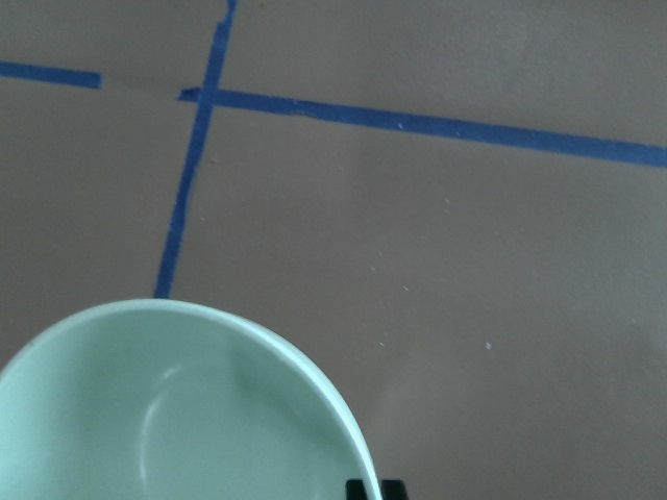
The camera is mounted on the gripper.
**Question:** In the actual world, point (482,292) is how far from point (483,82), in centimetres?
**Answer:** 11.4 centimetres.

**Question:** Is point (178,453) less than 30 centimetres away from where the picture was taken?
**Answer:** Yep.

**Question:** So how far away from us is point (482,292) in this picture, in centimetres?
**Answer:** 24.8 centimetres.

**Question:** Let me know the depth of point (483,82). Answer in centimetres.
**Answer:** 26.2 centimetres.

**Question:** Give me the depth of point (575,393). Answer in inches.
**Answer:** 9.2 inches.

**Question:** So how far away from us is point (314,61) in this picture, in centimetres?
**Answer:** 28.4 centimetres.

